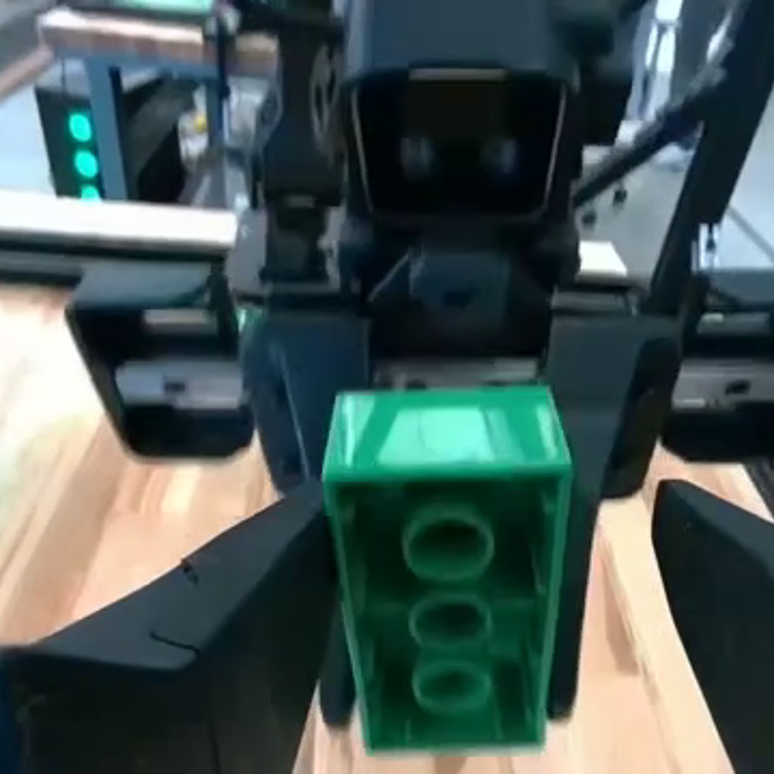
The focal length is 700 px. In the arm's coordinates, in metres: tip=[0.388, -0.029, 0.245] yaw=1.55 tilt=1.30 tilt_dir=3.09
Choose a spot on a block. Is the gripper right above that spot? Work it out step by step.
Block: at (448, 568)
Where the gripper would land: (512, 515)
Offset right in the image ~ -0.010 m
Offset up in the image ~ -0.013 m
Image right, in the arm's axes = (cos(yaw), sin(yaw)) = (cos(1.55), sin(1.55)) = (0.021, 1.000)
Image up, in the arm's axes = (-sin(yaw), cos(yaw)) = (-1.000, 0.021)
Move = offset right * image right + offset up * image up = -0.010 * (0.021, 1.000) + (-0.013) * (-1.000, 0.021) = (0.013, -0.010) m
Target = tip + move = (0.388, -0.029) + (0.013, -0.010) = (0.401, -0.039) m
Length of the move = sqrt(0.013**2 + (-0.010)**2) = 0.016 m
Lined up (within 0.02 m)? 0.016 < 0.02, so yes
